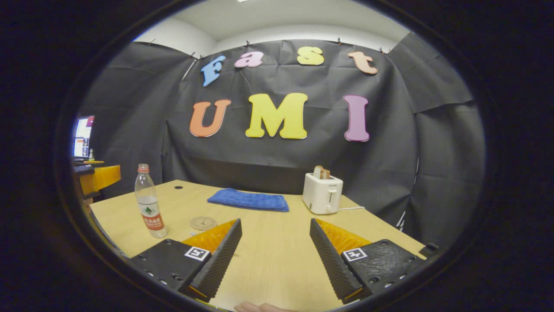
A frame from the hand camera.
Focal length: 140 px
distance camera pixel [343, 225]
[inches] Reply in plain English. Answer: Looks like 17.6 in.
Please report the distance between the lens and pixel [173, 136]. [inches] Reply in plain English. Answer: Maybe 32.2 in.
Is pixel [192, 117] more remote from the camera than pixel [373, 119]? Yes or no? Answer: Yes
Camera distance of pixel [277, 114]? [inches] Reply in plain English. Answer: Maybe 30.0 in.
